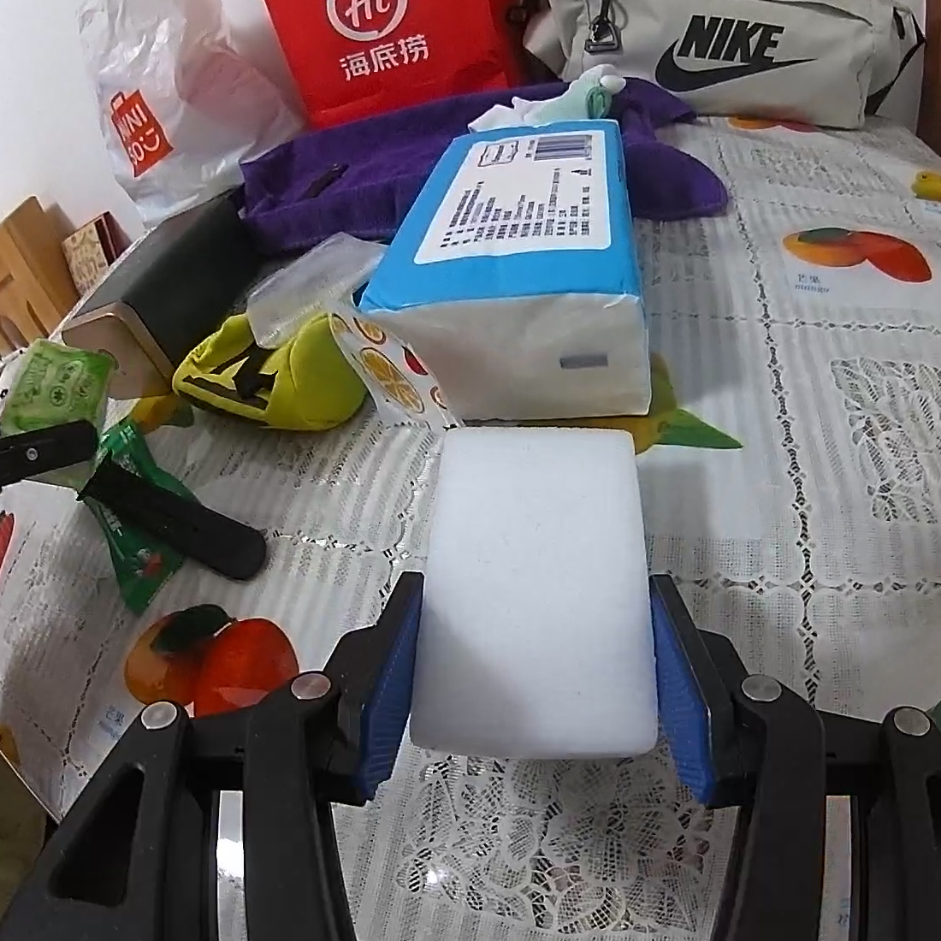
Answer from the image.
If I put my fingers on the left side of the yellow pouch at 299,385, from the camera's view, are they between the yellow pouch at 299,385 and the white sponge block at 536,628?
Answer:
no
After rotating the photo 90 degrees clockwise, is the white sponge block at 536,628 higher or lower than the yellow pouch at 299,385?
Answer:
lower
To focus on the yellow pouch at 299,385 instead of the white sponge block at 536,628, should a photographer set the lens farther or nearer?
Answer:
farther
